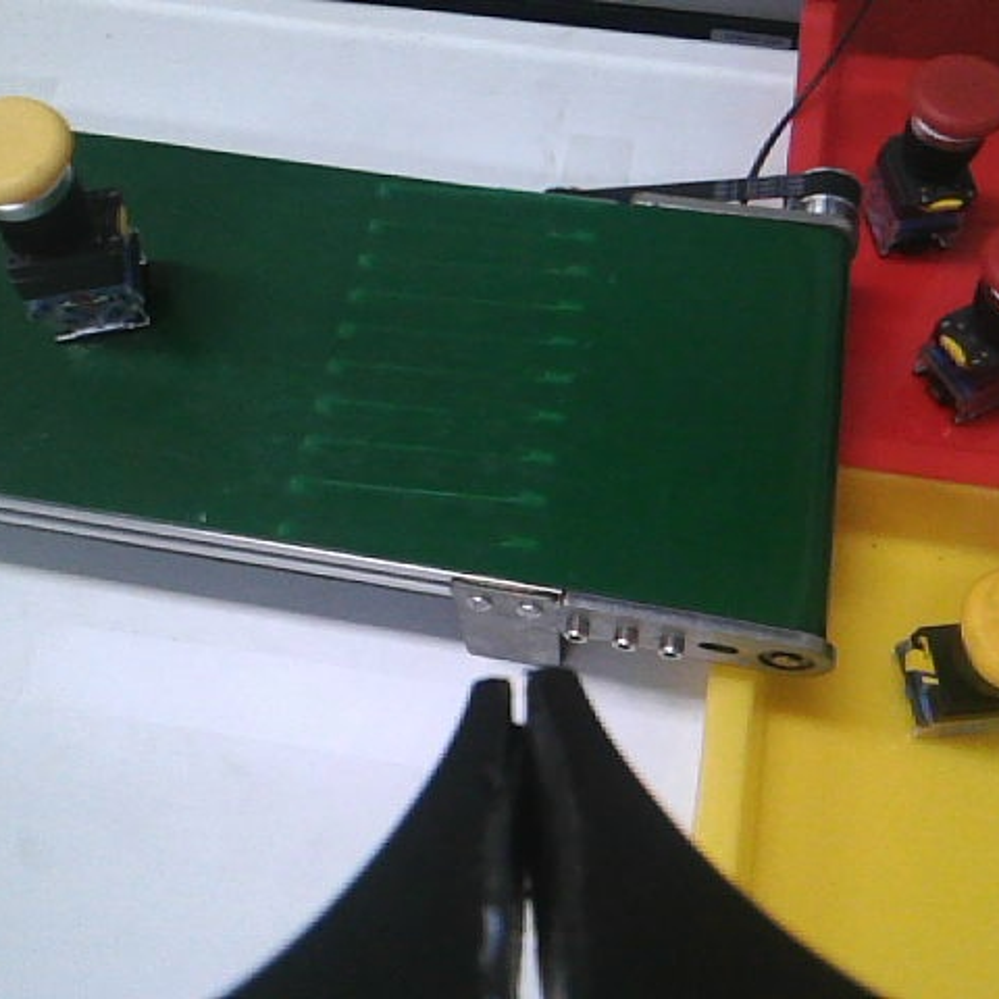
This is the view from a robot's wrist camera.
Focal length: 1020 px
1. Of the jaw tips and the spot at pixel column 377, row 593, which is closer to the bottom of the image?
the jaw tips
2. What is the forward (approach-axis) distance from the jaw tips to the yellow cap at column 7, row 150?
21.1cm
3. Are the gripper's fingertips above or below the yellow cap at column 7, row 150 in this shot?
below
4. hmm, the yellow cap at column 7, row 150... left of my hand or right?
left
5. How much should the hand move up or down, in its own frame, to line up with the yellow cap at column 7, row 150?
up by 5.4cm
